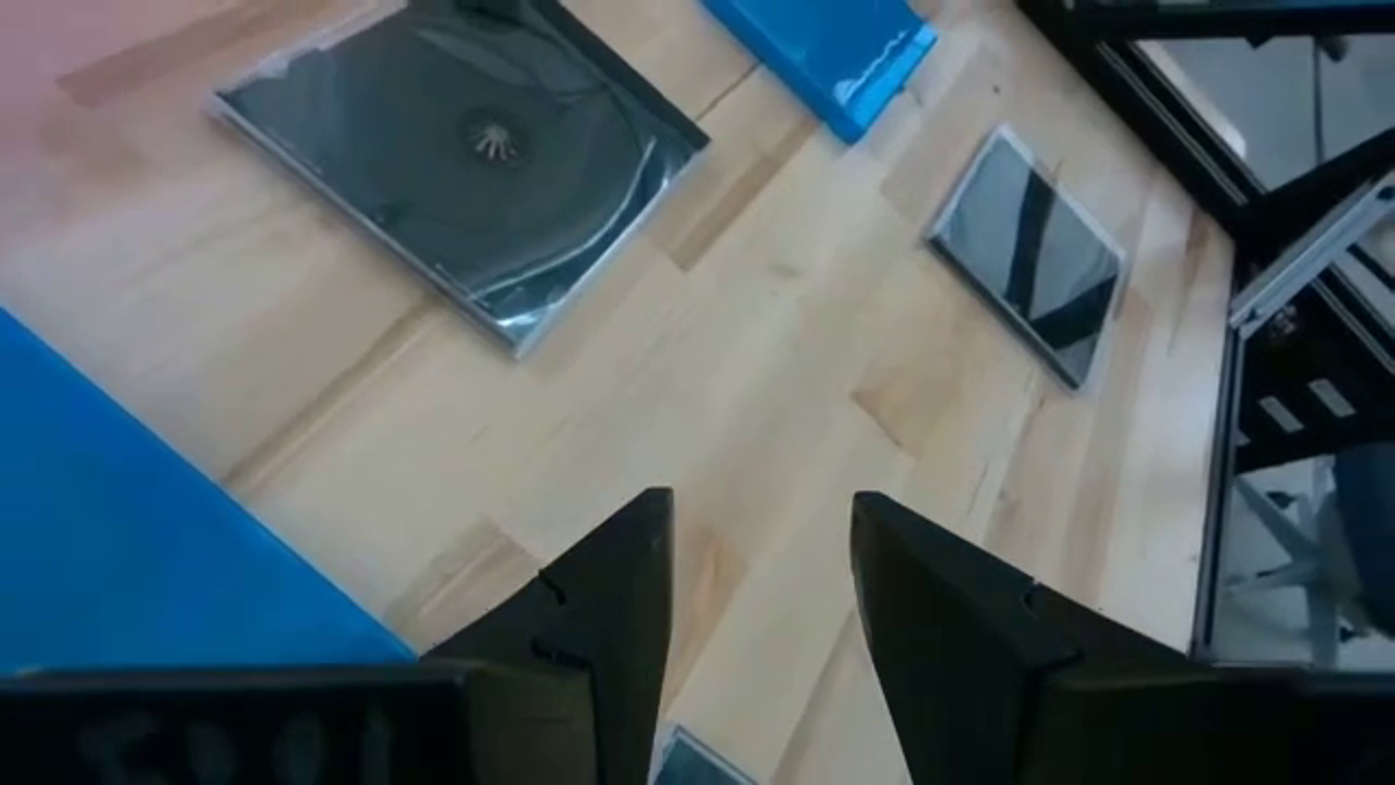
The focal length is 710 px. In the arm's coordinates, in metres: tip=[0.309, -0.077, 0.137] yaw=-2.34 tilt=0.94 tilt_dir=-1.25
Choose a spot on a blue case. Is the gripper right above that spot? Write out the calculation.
Blue case: at (844, 46)
Going straight down, the gripper lands at: (504, 626)
Gap right in the image ≈ 0.143 m
Gap up in the image ≈ 0.315 m
Image right, in the arm's axes = (cos(yaw), sin(yaw)) = (cos(-2.34), sin(-2.34)) = (-0.696, -0.718)
Image up, in the arm's axes = (-sin(yaw), cos(yaw)) = (0.718, -0.696)
Move = gap right × image right + gap up × image up = 0.143 × (-0.696, -0.718) + 0.315 × (0.718, -0.696) = (0.127, -0.322) m
Target = tip + move = (0.309, -0.077) + (0.127, -0.322) = (0.436, -0.399) m
Distance to move = √(0.127² + (-0.322)²) = 0.346 m
Lined up (within 0.02 m)? 0.346 ≥ 0.02, so no
